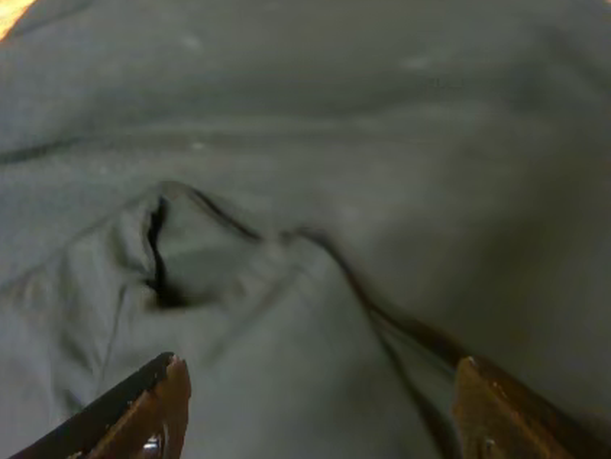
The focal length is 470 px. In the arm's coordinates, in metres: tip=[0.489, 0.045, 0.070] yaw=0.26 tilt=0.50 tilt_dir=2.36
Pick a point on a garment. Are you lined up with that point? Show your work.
Garment: pixel (413, 102)
Spot straight below the gripper: (377, 304)
Error right in the image: about 0.012 m
Error up in the image: about 0.072 m
Image right, in the arm's axes = (cos(yaw), sin(yaw)) = (cos(0.26), sin(0.26)) = (0.966, 0.257)
Image up, in the arm's axes = (-sin(yaw), cos(yaw)) = (-0.257, 0.966)
Move = error right * image right + error up * image up = 0.012 * (0.966, 0.257) + 0.072 * (-0.257, 0.966) = (-0.007, 0.073) m
New position = tip + move = (0.489, 0.045) + (-0.007, 0.073) = (0.482, 0.118) m
Length of the move = sqrt((-0.007)^2 + 0.073^2) = 0.073 m
Lined up (within 0.02 m)? 0.073 >= 0.02, so no
